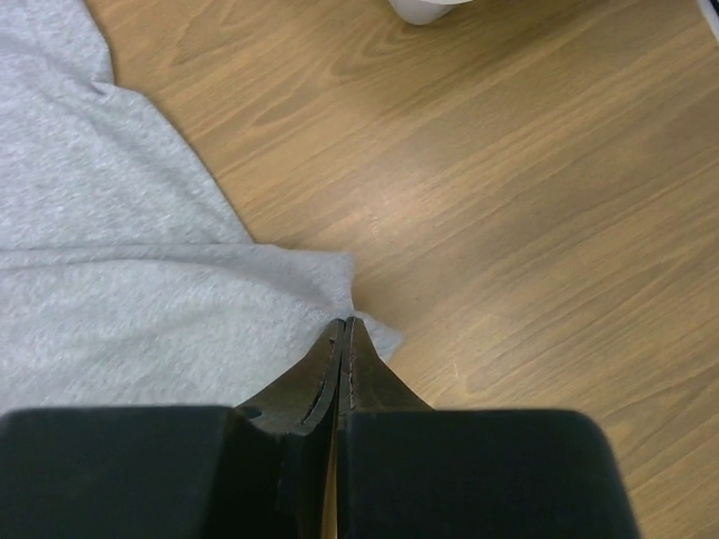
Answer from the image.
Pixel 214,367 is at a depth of 260 millimeters.
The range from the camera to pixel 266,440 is 43 millimeters.
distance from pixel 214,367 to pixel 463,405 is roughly 155 millimeters
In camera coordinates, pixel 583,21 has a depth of 278 millimeters.
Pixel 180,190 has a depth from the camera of 272 millimeters.
